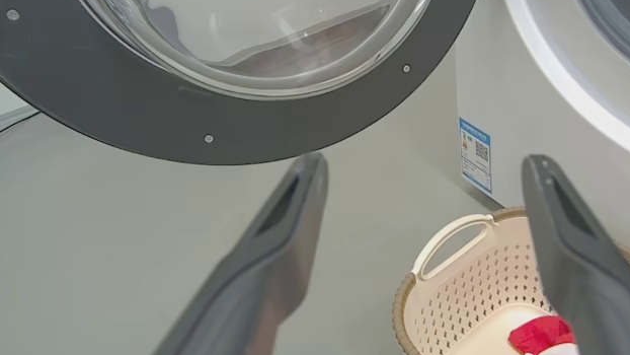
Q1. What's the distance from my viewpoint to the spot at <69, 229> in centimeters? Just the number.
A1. 86.6

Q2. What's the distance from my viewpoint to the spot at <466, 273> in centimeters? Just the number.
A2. 52.1

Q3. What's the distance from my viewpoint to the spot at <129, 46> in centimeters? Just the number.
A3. 38.6

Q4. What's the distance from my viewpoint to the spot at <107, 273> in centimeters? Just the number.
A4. 77.2

